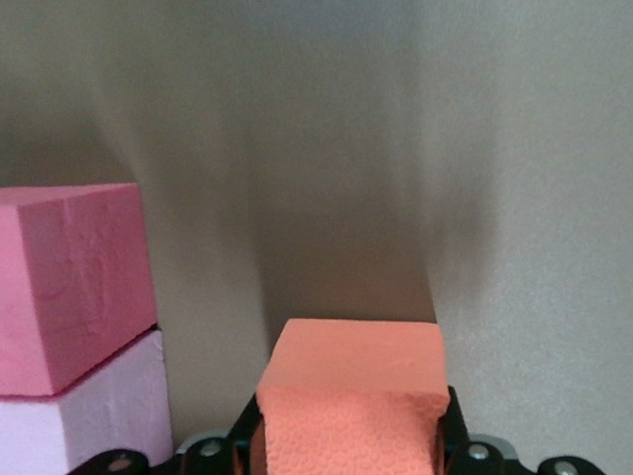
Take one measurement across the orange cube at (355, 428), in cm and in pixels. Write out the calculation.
True size ~ 4.9 cm
Edges: (265, 426), (437, 431)
Apparent size = sqrt((437 - 265)**2 + (431 - 426)**2) = 172 px
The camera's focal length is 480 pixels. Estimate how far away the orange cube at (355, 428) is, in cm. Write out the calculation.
Depth = focal length * true size / apparent size = 480 * 4.9 / 172 = 13.7 cm
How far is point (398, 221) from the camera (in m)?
0.18
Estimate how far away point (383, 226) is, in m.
0.18
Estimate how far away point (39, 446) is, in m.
0.15
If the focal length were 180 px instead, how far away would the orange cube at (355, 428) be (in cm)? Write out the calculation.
Depth = focal length * true size / apparent size = 180 * 4.9 / 172 = 5.1 cm
